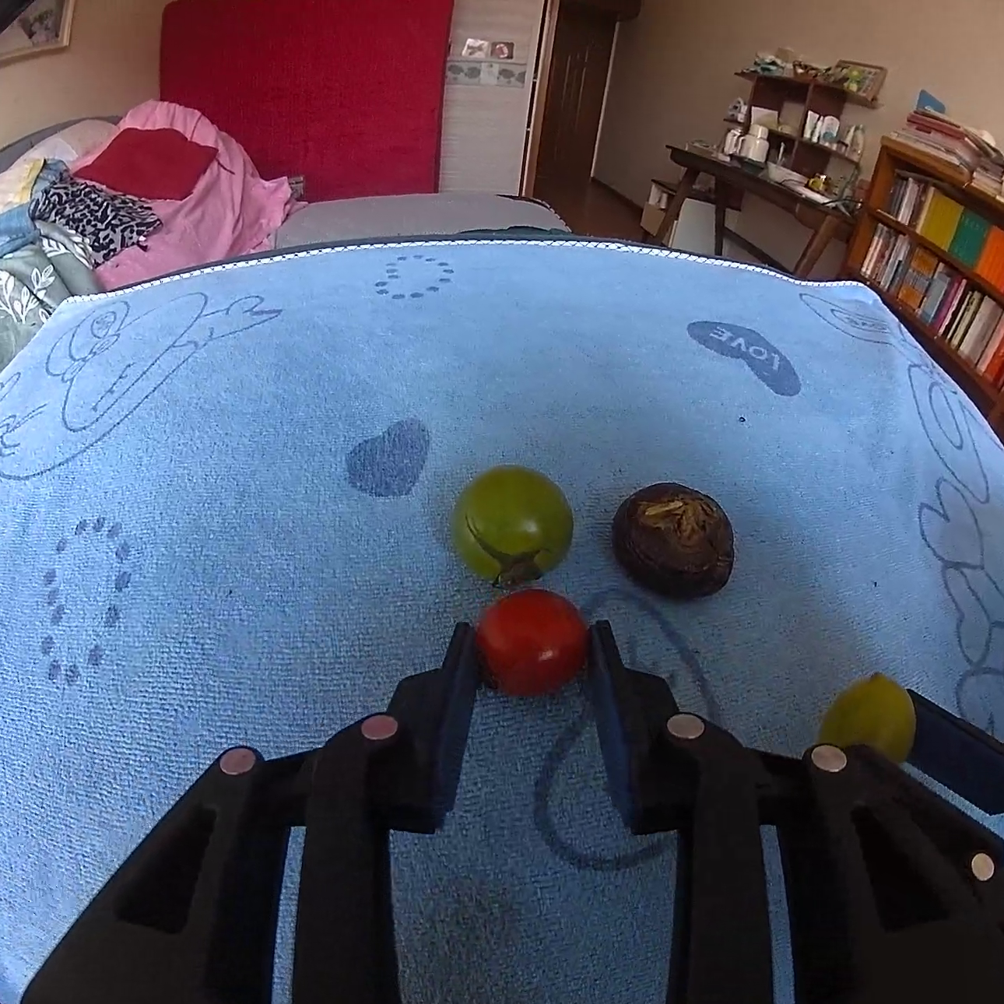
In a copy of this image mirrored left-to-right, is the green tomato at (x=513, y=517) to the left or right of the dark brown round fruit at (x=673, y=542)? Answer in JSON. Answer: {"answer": "right"}
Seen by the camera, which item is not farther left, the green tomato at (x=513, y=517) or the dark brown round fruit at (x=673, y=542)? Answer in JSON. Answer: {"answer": "the dark brown round fruit"}
